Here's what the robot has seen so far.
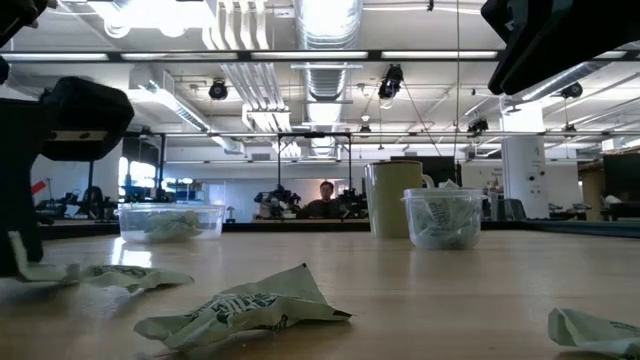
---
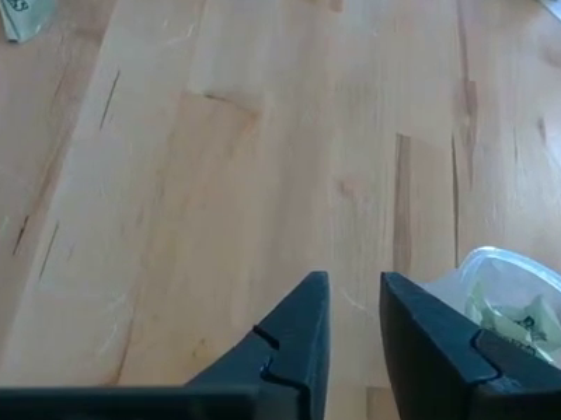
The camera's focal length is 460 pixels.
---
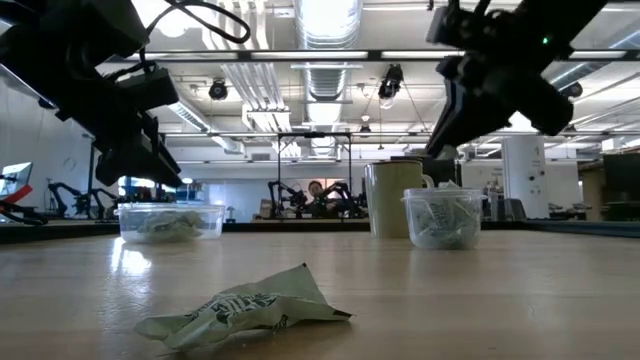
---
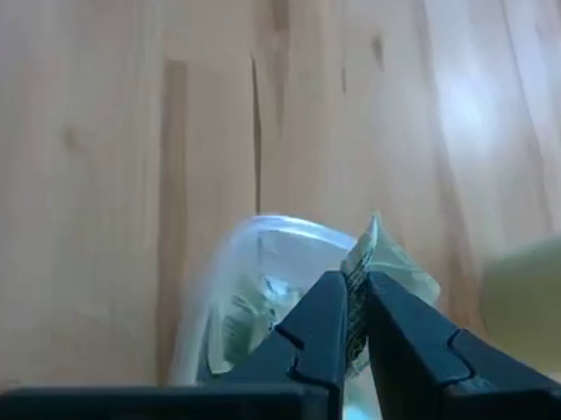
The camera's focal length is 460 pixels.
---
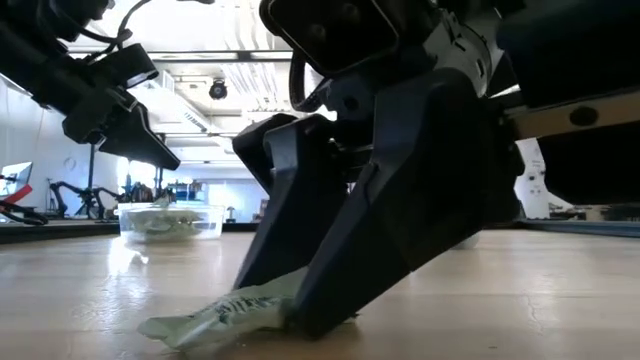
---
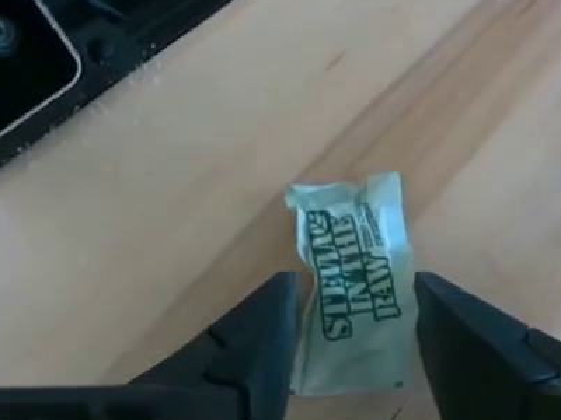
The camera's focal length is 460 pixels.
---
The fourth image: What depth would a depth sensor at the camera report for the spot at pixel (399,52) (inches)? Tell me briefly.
Roughly 11.3 inches from the viewpoint.
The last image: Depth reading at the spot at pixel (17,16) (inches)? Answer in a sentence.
It's roughly 4.5 inches from the lens.
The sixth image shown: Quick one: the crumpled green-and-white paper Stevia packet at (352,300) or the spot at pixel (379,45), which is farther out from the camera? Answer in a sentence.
The spot at pixel (379,45) is further away.
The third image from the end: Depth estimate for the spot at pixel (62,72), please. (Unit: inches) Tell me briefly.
About 7.6 inches.
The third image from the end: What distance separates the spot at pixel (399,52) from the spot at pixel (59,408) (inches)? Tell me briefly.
Just about 11.5 inches.
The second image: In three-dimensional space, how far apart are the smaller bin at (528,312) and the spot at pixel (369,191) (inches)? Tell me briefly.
Around 4.4 inches, point to point.
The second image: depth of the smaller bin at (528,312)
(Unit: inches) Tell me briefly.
9.3 inches or so.
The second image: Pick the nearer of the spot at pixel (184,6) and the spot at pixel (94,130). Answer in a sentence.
The spot at pixel (94,130) is closer to the camera.
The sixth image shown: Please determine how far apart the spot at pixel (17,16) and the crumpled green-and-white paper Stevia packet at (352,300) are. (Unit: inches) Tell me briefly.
approx 4.1 inches
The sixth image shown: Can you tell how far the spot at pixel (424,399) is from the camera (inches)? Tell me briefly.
Estimated at 3.9 inches.
